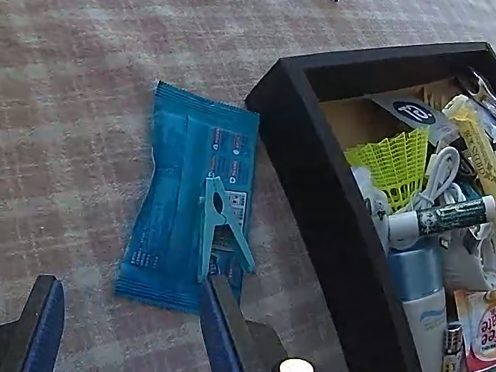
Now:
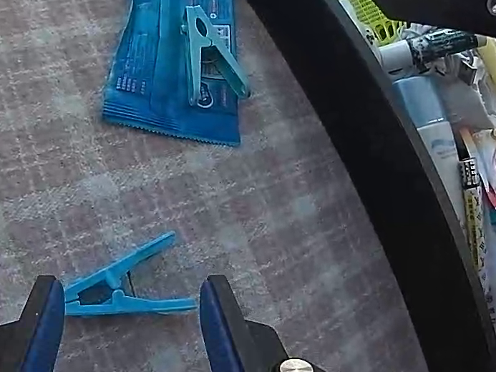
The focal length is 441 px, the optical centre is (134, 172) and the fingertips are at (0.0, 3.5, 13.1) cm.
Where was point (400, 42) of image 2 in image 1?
[410, 213]
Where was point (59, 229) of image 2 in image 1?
out of view
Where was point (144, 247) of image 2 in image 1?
out of view
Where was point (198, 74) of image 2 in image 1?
[208, 253]
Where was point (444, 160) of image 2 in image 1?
[428, 331]
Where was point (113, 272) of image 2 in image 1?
out of view
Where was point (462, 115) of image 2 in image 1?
[460, 276]
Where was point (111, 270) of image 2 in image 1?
out of view
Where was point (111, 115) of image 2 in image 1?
[124, 290]
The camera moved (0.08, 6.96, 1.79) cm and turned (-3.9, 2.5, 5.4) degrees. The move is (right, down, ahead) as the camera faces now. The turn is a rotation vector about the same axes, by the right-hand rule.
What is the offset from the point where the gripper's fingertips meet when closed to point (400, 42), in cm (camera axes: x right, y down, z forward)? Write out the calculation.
In image 1: (410, 213)
Lens distortion: too large to triangulate
Estimated depth ≈ 21.2 cm
Right of the camera ≈ 15.3 cm
Down from the camera ≈ -7.5 cm
Offset = (right, down, depth) − fingertips = (15.3, -7.5, 21.2) − (0.0, 3.5, 13.1) = (15.3, -11.0, 8.1) cm
Would closing now pinch that exact spot? no
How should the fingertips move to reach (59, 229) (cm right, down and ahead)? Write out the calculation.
In image 1: out of view, so can't triangulate
Estimated depth ≈ 17.7 cm
Right of the camera = (x − centre x) × depth / focal length = (59 − 134) × 17.7 / 441 = -3.0 cm
Down from the camera = (y − centre y) × depth / focal length = (229 − 172) × 17.7 / 441 = 2.3 cm
Offset = (right, down, depth) − fingertips = (-3.0, 2.3, 17.7) − (0.0, 3.5, 13.1) = (-3.0, -1.2, 4.6) cm
Would closing now pinch that exact spot? no
